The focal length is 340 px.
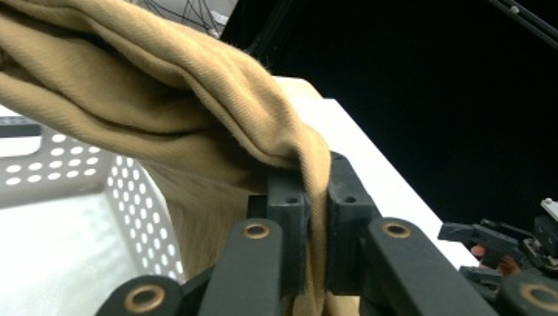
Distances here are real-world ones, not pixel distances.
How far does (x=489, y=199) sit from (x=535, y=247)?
806 mm

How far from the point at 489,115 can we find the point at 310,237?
3.831 feet

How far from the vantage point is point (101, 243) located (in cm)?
30.2

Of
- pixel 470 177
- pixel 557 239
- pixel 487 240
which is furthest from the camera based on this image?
pixel 470 177

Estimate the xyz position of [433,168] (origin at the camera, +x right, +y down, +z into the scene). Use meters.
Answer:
(0.538, 0.035, 1.173)

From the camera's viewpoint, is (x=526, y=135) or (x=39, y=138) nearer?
(x=39, y=138)

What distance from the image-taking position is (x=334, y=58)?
54.08 inches

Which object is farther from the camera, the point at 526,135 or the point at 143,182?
the point at 526,135

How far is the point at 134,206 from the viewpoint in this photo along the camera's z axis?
296mm

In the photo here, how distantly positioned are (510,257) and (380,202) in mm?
224

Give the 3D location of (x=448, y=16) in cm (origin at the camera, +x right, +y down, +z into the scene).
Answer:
(54.9, -45.9, 107.8)

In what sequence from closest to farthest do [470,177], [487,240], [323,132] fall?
[487,240], [323,132], [470,177]

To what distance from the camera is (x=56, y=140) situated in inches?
10.81

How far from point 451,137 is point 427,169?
0.140m

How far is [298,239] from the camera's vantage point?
0.080 metres

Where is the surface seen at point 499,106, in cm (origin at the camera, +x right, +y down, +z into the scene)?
(67.7, -15.9, 102.6)

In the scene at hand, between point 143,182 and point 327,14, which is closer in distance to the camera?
point 143,182

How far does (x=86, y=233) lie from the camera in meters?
0.302

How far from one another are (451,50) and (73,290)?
1.187 m

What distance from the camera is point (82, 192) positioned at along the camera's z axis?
32.4 centimetres

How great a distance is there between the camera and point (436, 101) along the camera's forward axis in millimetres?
1137

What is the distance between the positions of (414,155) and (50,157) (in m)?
1.149

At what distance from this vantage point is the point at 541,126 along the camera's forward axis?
969 millimetres
